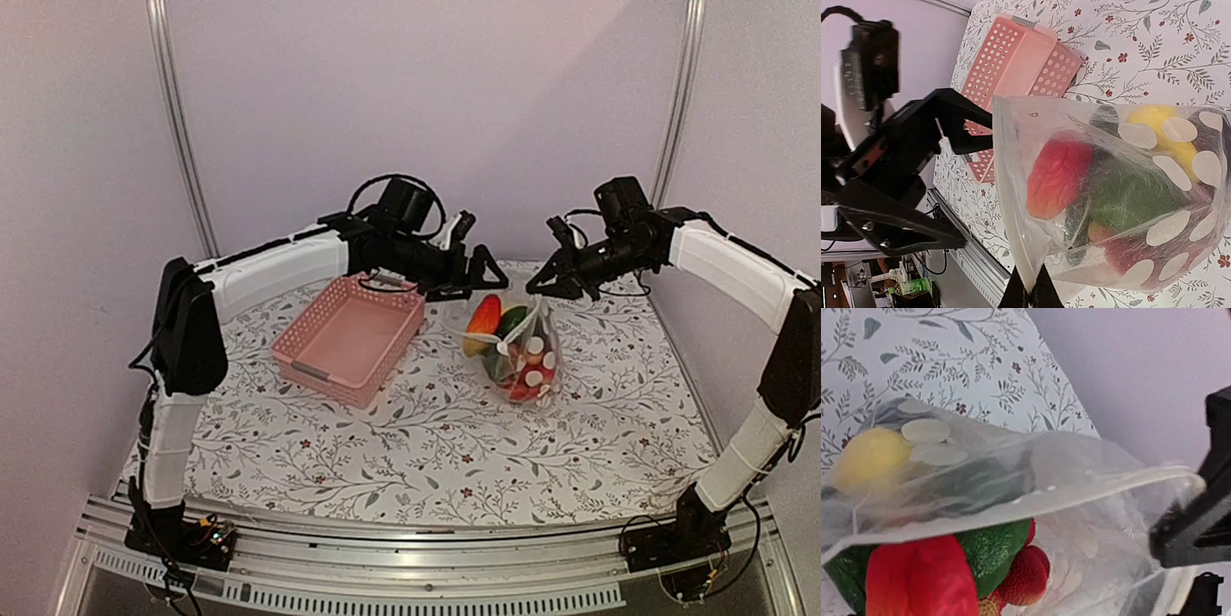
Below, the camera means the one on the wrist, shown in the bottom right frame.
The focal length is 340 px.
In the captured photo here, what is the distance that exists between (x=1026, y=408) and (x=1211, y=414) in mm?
308

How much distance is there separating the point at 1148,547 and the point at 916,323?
13.67 inches

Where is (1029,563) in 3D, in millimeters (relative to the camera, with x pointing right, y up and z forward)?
(3, -64, 211)

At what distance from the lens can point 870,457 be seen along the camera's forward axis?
0.576 ft

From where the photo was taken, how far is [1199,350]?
0.47 m

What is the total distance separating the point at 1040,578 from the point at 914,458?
109mm

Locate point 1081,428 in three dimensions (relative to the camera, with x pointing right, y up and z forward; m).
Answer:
(0.087, 0.054, 0.533)

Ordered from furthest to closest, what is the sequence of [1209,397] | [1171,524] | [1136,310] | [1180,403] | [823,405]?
[1180,403] → [1136,310] → [823,405] → [1209,397] → [1171,524]

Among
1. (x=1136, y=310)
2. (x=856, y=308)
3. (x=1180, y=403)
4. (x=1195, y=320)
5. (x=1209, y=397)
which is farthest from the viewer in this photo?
(x=1180, y=403)

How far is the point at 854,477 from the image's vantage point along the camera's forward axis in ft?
0.57

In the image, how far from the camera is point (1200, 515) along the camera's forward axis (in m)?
0.12

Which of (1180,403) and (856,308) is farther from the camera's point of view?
(1180,403)

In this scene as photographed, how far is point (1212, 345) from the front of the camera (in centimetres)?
45.3

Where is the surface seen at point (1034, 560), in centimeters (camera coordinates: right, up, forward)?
(0.6, -6.3, 21.4)

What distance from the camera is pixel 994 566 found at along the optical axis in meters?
0.17

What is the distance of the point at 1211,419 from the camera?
0.17 m

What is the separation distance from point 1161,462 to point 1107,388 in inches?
6.65

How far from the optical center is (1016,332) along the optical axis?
1.587 feet

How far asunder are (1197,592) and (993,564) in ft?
1.33

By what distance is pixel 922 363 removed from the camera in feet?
1.15

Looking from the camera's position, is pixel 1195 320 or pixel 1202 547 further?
pixel 1195 320

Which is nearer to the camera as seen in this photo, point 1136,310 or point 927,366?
point 927,366

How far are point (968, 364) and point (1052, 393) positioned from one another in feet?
0.49
